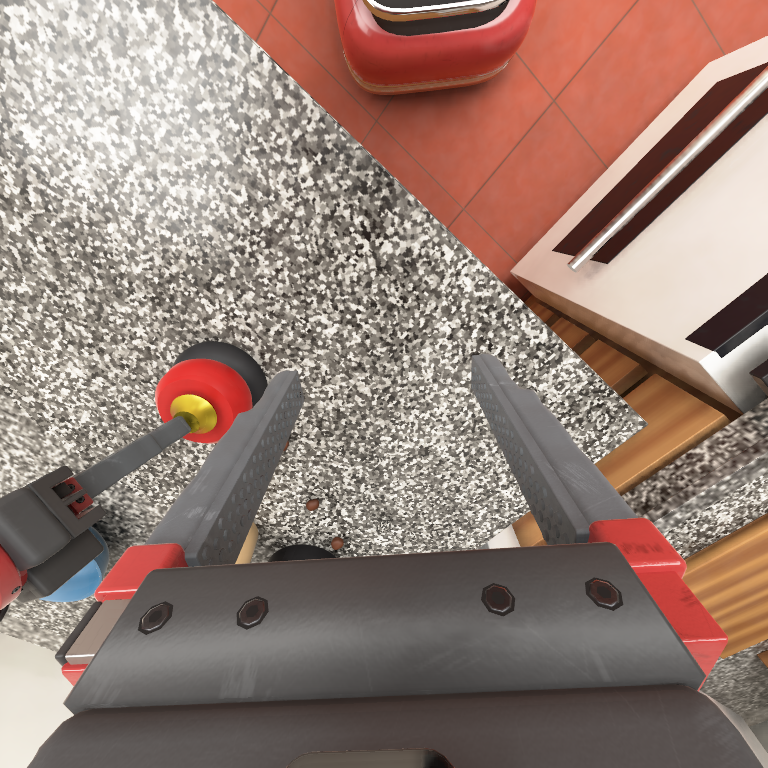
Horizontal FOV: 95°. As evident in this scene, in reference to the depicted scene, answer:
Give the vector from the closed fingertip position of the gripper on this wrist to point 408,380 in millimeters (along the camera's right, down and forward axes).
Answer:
(27, -1, 228)

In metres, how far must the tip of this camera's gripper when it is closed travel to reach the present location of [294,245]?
0.227

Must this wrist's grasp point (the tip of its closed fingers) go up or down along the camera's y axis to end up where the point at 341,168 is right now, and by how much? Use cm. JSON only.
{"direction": "up", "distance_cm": 18.5}

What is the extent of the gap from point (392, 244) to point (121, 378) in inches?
13.16

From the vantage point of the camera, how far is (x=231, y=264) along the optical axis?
342mm

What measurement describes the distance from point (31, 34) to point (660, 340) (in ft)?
2.494

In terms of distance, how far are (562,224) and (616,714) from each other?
124.4cm

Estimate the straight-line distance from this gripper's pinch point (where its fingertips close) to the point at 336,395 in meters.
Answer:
0.243

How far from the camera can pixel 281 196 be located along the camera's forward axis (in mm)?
316

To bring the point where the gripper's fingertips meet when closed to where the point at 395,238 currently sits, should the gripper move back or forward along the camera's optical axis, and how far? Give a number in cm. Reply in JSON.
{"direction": "forward", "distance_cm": 16.3}

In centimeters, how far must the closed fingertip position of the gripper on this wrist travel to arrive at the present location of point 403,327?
21.0

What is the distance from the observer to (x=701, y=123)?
782 mm

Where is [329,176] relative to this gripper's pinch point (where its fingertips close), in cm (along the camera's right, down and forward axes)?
(-4.9, -18.0, 14.1)

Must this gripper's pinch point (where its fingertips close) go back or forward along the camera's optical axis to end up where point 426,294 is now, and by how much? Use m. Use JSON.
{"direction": "forward", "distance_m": 0.186}

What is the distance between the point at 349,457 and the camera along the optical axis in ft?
1.455

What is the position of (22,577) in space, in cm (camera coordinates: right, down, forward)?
(-19.7, 10.5, 19.1)

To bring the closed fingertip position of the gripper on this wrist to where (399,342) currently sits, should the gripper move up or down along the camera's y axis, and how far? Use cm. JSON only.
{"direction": "up", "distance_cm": 4.2}

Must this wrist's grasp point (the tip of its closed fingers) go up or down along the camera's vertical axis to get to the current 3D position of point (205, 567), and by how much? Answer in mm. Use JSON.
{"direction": "down", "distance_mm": 35}

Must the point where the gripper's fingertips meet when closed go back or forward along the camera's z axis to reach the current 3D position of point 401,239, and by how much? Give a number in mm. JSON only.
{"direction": "forward", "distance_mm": 163}

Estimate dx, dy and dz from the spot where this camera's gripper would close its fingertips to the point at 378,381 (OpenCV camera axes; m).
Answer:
(-0.007, 0.000, 0.228)
